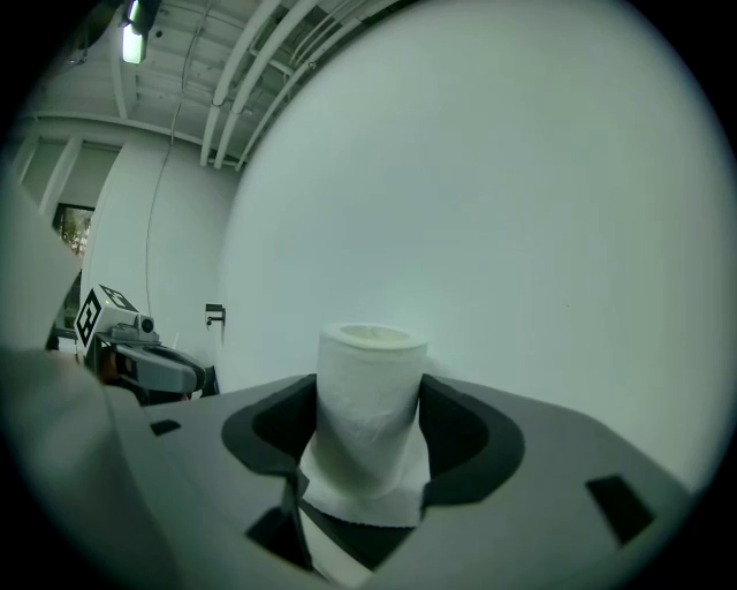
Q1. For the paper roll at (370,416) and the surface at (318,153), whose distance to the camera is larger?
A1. surface at (318,153)

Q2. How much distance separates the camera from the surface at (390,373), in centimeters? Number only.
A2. 8.7

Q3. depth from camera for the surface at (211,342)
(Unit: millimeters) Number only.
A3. 1333

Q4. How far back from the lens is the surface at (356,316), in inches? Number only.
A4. 6.8

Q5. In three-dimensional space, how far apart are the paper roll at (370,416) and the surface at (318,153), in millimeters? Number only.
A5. 407

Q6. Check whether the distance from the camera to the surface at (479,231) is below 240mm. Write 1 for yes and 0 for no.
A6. 1

